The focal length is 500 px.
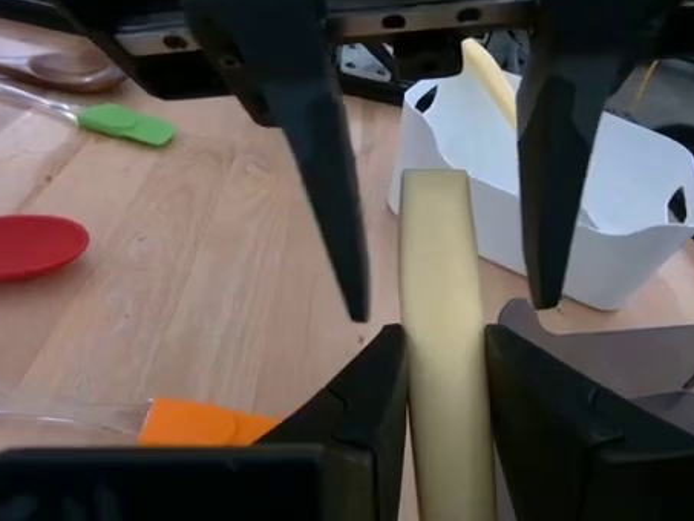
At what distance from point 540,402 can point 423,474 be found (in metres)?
0.028

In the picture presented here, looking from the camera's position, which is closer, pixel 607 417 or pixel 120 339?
pixel 607 417

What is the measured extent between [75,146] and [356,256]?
0.298m

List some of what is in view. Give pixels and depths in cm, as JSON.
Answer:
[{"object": "cream-handled knife", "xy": [441, 327], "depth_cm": 10.0}]

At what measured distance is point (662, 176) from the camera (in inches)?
14.07

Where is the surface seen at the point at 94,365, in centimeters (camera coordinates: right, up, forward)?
(-10.9, -4.6, 22.6)

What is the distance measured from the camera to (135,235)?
0.290m

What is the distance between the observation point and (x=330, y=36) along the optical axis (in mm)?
132

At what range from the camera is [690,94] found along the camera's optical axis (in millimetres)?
3285

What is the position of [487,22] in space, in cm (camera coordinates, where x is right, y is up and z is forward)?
(3.7, 6.3, 12.7)

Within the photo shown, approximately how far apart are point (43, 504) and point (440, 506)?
0.208 feet

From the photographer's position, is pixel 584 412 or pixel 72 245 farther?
pixel 72 245

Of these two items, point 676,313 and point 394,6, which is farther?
point 676,313

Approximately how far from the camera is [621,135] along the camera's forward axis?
36.3 cm

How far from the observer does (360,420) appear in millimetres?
64

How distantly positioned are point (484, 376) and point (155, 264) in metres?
0.223

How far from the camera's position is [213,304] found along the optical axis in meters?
0.263

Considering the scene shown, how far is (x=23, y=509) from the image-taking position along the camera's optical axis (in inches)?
1.50
